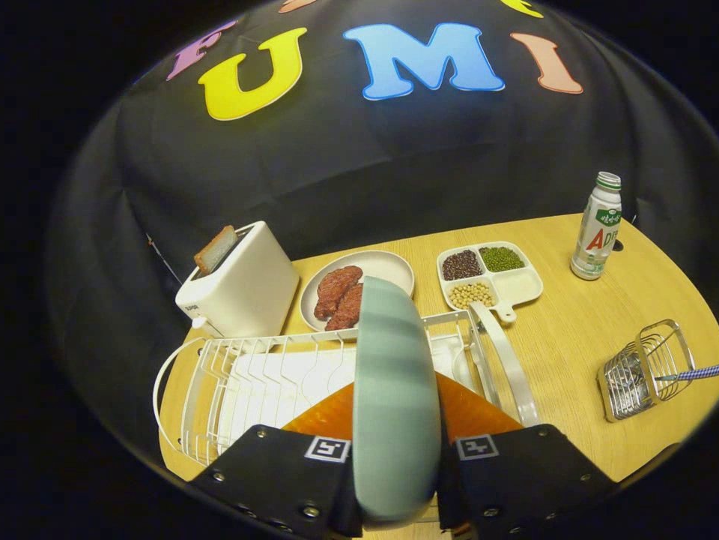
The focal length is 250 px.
If you measured straight from the white toaster at <238, 289> to the divided tray at <493, 279> with a ruler, what would you get, in centimeters? Leave out the unit.

38.4

Find out if the small bottle at <597, 226> is farther than 13 cm from the camera
(yes/no)

Yes

What's the camera's distance to the white toaster at <238, 289>, in centimeters? Leave out the unit.

31.9

What's the camera's distance to the divided tray at <493, 279>, in centimeters? Leave out the unit.

34.3

Work out how much farther the desk at <595, 330> lies from the camera than pixel <316, 417> does. Measure in centimeters. Leave out the unit.

11.7

Would pixel <214, 225> be farther from the viewpoint than pixel <372, 270>? (yes/no)

Yes

Please determine whether pixel <559, 361> is closer to the camera than pixel <578, 202>. (yes/no)

Yes

Looking at this photo, what's the depth of pixel <361, 265>, in centimeters? Leave out the unit.

47.9

